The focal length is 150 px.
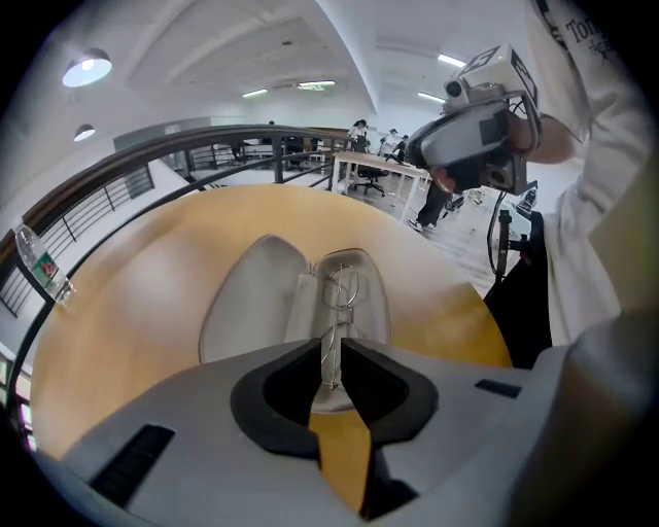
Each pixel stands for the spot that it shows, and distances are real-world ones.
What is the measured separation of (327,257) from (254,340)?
5.04 inches

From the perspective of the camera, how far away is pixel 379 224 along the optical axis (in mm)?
343

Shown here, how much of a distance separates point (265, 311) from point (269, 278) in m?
0.04

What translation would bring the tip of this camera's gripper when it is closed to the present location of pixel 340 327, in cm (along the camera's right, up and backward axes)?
(0.3, -1.4, -4.2)

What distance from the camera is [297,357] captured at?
7.6 cm

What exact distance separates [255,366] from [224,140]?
0.92m

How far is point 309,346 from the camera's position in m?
0.09

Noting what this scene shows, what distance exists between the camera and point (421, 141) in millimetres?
87

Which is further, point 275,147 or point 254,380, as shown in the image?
point 275,147

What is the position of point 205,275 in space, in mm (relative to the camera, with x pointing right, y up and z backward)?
(-172, -19, -181)

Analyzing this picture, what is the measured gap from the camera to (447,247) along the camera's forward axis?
1.68 m

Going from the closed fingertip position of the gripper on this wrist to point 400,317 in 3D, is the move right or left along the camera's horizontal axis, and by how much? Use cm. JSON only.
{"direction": "right", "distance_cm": 8.0}

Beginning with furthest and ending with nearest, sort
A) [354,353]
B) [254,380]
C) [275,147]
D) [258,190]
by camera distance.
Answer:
[275,147] → [258,190] → [354,353] → [254,380]

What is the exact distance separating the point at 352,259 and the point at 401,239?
0.17 meters

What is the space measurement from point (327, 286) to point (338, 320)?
0.04 m

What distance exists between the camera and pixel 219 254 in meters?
0.21

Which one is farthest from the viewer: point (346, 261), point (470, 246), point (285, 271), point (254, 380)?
point (470, 246)

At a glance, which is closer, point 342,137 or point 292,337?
point 292,337

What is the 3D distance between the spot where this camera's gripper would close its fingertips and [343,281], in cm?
8.5

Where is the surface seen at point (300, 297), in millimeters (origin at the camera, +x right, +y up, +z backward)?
(-30, -37, -153)

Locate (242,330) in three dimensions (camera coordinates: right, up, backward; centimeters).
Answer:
(-6.8, -5.4, -10.6)

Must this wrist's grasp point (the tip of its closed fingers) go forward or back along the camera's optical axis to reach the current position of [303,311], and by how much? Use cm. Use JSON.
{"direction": "forward", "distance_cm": 3.3}

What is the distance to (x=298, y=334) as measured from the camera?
0.12 m

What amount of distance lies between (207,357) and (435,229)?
2555 mm

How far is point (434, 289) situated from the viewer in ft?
0.71

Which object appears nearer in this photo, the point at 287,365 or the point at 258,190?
the point at 287,365

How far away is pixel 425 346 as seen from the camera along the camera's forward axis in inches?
6.01
